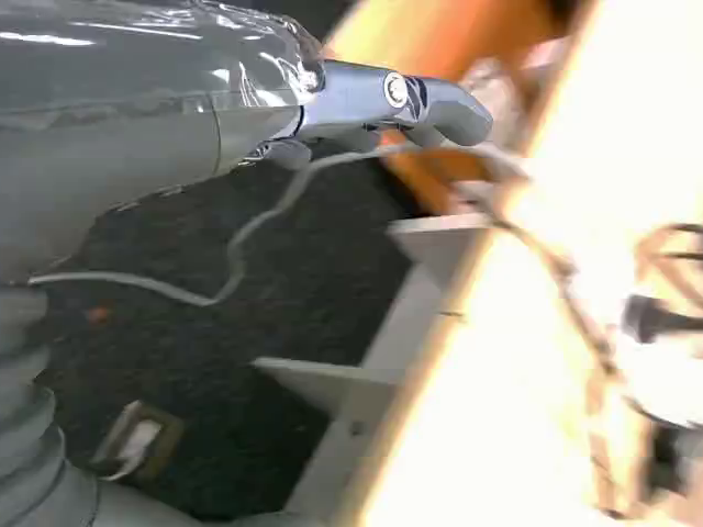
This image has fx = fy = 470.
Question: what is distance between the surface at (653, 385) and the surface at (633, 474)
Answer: roughly 10.5 centimeters

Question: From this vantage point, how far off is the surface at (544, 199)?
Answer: roughly 34.4 centimeters

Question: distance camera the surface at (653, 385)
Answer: roughly 43.8 centimeters

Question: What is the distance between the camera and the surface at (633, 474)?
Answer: roughly 46.9 centimeters

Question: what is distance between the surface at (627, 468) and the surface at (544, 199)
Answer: roughly 31.3 centimeters

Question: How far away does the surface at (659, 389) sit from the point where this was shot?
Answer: roughly 43.8 centimeters

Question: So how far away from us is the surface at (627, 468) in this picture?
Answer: roughly 46.2 centimeters

